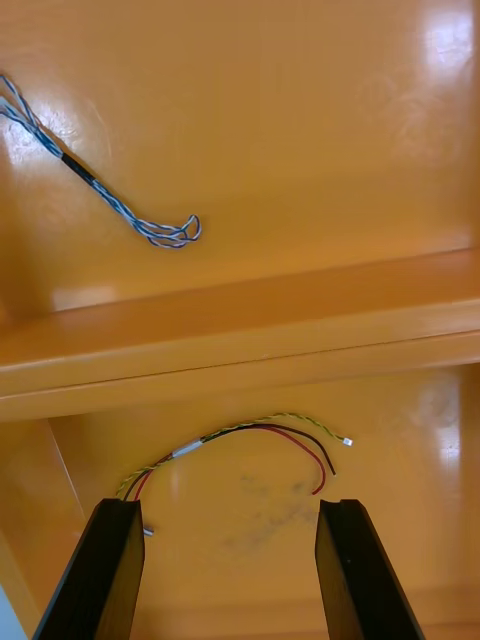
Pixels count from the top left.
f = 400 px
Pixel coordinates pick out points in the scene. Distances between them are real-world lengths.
pixel (369, 363)–pixel (191, 466) distance	16 centimeters
pixel (242, 259)–pixel (97, 356) distance	9 centimeters
pixel (363, 402)–pixel (38, 360) distance	19 centimeters
